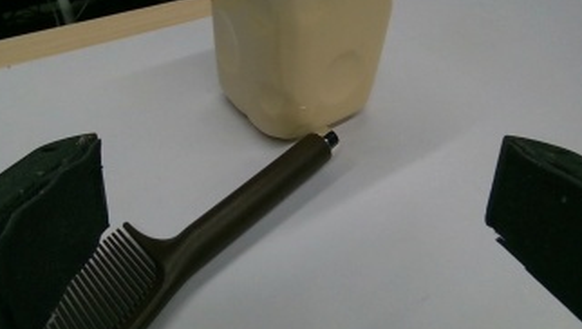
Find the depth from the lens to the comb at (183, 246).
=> around 6.7 in
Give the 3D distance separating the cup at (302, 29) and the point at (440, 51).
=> around 7.5 in
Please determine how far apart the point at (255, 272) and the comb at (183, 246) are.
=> around 1.4 in
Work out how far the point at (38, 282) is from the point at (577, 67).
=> around 15.1 in
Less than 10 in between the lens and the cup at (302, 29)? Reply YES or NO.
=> YES
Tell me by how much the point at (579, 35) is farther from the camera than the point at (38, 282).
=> around 11.6 in
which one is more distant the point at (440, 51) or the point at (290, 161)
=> the point at (440, 51)
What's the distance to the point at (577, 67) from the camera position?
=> around 12.6 in
